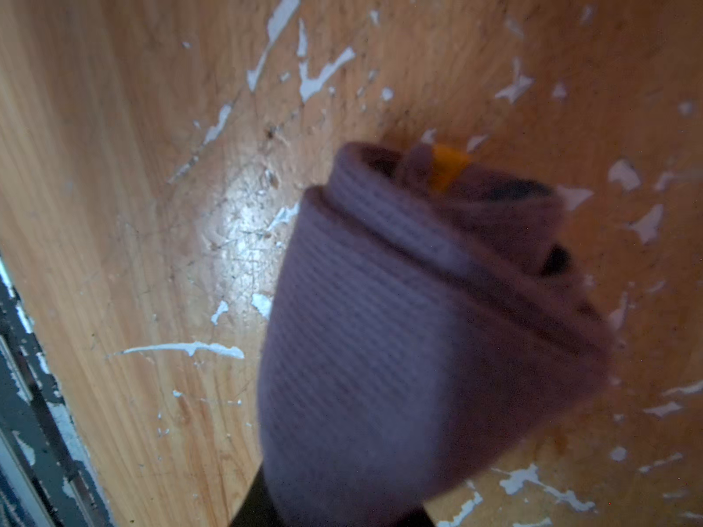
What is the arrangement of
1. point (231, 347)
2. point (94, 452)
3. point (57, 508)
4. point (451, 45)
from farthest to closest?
point (57, 508)
point (94, 452)
point (231, 347)
point (451, 45)

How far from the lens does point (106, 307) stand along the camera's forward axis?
10.5 cm

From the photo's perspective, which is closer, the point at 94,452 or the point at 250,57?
the point at 250,57

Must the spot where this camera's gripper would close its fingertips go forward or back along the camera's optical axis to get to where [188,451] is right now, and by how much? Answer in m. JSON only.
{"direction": "forward", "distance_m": 0.035}

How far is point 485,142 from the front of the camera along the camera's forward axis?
79mm

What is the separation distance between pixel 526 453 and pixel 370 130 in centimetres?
12.3

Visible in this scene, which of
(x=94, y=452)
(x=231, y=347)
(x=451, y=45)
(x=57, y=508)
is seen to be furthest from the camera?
(x=57, y=508)

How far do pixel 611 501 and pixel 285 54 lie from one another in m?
0.186

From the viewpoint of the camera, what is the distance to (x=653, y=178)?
80 millimetres

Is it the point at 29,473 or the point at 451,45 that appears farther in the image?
the point at 29,473

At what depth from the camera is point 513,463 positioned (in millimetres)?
120

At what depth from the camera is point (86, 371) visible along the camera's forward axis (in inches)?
4.62

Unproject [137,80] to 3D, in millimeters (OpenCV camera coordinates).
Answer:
(-60, -48, 77)

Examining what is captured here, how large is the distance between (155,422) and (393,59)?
0.518 feet

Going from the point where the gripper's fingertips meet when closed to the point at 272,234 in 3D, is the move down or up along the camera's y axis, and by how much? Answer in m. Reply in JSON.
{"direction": "up", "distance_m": 0.057}

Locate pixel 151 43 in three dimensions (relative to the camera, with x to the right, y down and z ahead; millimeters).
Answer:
(-54, -55, 74)

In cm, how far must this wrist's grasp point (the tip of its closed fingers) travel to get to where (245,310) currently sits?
4.4

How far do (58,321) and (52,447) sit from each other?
0.084 metres

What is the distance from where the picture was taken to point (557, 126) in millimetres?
76

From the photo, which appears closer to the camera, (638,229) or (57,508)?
(638,229)

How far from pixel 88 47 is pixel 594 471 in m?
0.212

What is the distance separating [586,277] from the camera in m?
0.090

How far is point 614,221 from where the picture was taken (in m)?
0.084

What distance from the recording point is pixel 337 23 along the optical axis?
0.071m

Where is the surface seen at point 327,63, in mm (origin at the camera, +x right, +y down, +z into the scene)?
(-7, -48, 74)

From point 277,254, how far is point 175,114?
0.157 feet

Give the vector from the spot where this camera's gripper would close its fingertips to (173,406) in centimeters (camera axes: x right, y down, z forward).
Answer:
(-6.7, 0.9, 2.6)
